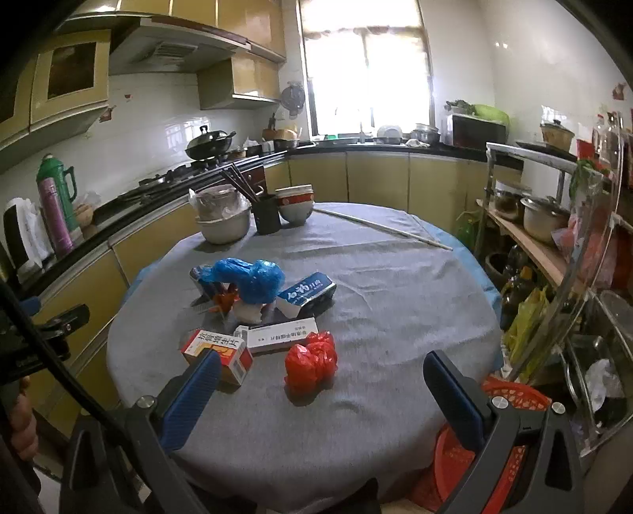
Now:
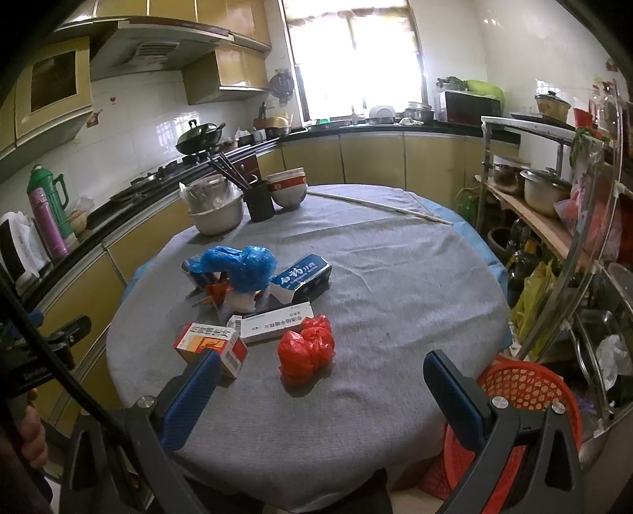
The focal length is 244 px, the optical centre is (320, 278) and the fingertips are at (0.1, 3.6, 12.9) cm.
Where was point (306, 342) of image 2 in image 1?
[312, 355]
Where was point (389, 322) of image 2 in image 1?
[388, 341]
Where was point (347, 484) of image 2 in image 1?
[342, 489]
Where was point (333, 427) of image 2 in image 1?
[332, 435]
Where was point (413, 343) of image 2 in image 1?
[410, 361]
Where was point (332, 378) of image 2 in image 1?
[333, 390]
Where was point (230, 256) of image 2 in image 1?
[242, 269]
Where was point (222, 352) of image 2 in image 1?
[231, 360]
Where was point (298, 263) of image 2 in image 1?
[304, 279]
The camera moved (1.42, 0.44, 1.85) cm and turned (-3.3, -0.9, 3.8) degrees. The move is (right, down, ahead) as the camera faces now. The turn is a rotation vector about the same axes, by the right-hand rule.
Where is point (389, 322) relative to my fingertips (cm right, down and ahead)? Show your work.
In image 1: (388, 341)
Lens distortion: small
Without the rotation = (388, 341) rotated by (3.3, 0.9, -3.8) degrees = (395, 322)
Disparity in x = 395 - 389 = 6 px, too small to triangulate
Estimated depth ≈ 31.0 cm
Right of the camera ≈ 9.0 cm
Down from the camera ≈ 5.8 cm
Offset = (right, down, depth) - fingertips = (9.0, 5.8, 31.0) - (0.1, 3.6, 12.9) = (8.9, 2.2, 18.1) cm
Between the fingers? no
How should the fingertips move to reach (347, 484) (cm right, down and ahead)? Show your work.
In image 1: (342, 489)
Lens distortion: too large to triangulate
Estimated depth ≈ 17.4 cm
Right of the camera ≈ 2.6 cm
Down from the camera ≈ 20.2 cm
Offset = (right, down, depth) - fingertips = (2.6, 20.2, 17.4) - (0.1, 3.6, 12.9) = (2.5, 16.6, 4.5) cm
Between the fingers? no
